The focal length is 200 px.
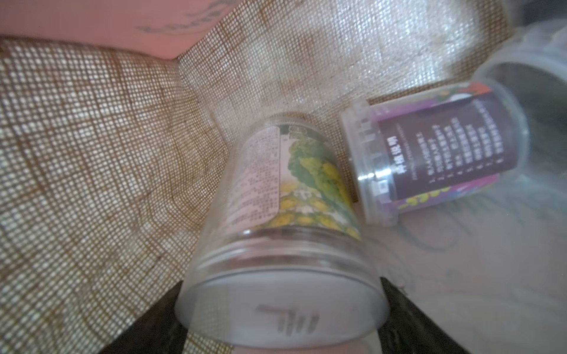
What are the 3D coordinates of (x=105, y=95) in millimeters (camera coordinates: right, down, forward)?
(-88, -37, 98)

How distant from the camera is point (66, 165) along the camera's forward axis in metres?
0.09

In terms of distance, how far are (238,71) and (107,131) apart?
0.09m

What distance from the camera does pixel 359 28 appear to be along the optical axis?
0.385ft

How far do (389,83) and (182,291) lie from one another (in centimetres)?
15.1

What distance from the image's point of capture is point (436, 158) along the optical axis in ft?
0.30

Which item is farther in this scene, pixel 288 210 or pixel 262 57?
pixel 262 57

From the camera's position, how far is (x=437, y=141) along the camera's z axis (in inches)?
3.56

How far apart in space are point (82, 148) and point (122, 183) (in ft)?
0.08

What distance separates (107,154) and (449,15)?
19.5cm

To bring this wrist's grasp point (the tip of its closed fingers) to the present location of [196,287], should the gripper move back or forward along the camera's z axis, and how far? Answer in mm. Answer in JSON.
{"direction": "back", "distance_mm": 27}

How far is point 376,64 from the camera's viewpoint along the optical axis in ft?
0.41

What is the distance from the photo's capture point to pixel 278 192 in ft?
0.28

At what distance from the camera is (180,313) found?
2.99 inches

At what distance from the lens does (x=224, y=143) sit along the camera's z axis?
0.18 metres

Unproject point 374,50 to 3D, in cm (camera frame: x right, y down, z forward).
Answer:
(5.7, -7.2, 12.1)

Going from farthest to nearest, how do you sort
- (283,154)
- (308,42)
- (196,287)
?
(308,42) → (283,154) → (196,287)

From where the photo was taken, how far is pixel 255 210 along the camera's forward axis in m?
0.08

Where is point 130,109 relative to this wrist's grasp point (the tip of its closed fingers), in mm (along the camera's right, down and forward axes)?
(-86, -85, 16)

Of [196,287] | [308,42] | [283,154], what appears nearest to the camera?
[196,287]

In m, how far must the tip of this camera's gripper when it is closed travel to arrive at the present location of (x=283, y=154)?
0.06

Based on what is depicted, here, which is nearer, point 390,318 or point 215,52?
point 390,318

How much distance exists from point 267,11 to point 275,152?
3.30 inches

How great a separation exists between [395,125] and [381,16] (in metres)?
0.06

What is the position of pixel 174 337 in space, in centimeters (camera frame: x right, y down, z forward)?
(-4.4, 6.2, 8.1)

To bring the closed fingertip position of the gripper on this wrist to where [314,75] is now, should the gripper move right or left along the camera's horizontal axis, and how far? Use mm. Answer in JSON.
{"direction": "right", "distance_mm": 21}

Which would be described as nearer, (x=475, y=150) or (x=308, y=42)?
(x=475, y=150)
